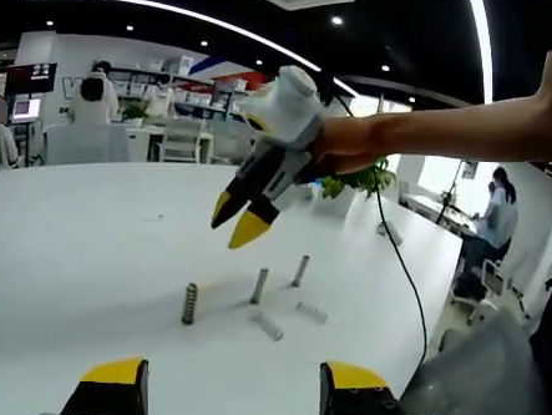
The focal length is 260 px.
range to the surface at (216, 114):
203.9 inches
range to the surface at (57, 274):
11.1 inches
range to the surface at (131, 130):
105.4 inches
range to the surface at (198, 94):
207.7 inches
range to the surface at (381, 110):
82.2 inches
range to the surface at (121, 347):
8.7 inches
